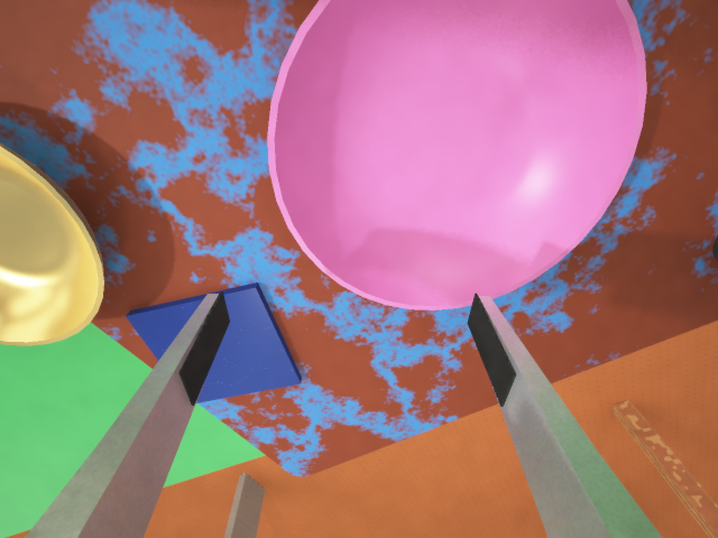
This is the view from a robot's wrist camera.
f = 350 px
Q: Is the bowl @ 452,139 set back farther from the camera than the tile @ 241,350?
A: nope
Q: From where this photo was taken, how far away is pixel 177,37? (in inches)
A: 6.3
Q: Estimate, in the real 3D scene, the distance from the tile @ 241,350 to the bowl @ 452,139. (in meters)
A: 0.197
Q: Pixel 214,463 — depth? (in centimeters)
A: 33.6
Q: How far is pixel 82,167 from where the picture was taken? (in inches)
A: 7.5
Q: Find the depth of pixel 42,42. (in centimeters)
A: 16.0
